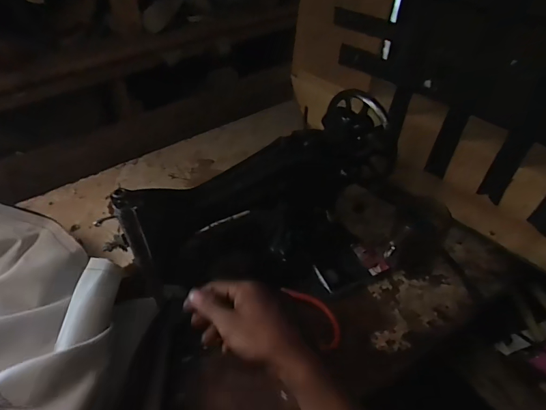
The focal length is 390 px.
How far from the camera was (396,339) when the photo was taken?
47.3 centimetres

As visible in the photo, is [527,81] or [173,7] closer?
[527,81]

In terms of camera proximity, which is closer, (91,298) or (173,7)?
(91,298)

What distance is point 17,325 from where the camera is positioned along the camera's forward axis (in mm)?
457

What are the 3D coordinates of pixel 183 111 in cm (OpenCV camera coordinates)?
(-20.5, -21.4, 88.1)

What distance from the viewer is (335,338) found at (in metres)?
0.475

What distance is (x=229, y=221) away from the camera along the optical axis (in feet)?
2.041

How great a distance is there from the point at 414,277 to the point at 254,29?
2.166ft

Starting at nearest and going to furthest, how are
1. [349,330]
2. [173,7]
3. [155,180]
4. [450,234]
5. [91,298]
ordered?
[91,298] < [349,330] < [450,234] < [155,180] < [173,7]

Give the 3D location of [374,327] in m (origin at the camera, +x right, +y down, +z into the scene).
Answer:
(0.127, 0.154, 0.484)

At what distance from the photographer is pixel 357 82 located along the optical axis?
603 millimetres

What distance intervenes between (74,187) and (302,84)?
17.55 inches

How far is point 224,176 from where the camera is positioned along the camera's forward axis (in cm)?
44.5

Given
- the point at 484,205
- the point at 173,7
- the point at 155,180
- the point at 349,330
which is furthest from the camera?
the point at 173,7

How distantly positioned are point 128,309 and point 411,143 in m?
0.452

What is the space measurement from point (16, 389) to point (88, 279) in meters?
0.125

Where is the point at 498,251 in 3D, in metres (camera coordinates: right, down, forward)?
(0.327, 0.067, 0.559)

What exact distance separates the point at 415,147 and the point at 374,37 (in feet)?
0.558

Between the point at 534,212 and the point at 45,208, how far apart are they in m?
0.736

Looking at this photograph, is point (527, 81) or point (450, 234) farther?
point (450, 234)

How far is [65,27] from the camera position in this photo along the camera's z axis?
74.6 centimetres

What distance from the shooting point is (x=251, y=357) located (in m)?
0.358

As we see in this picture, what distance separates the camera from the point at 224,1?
33.92 inches
